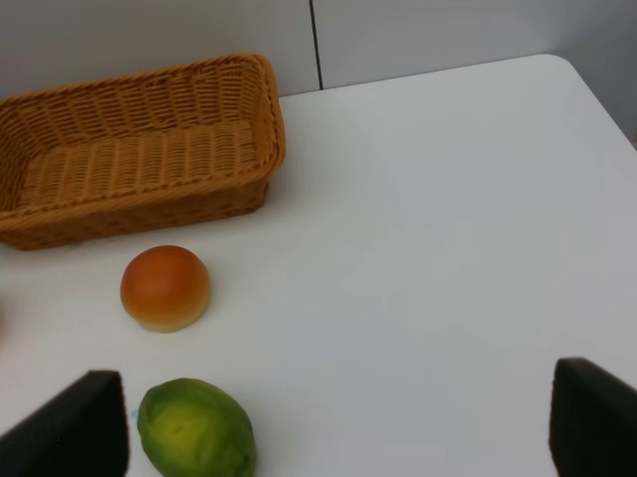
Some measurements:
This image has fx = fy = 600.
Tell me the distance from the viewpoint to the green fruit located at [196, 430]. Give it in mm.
347 millimetres

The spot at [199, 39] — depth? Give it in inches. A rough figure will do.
24 inches

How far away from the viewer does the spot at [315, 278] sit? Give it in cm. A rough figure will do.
49 centimetres

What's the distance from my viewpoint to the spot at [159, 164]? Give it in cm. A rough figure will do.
61 centimetres

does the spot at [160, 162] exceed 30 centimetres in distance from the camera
yes

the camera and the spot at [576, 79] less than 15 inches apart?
no

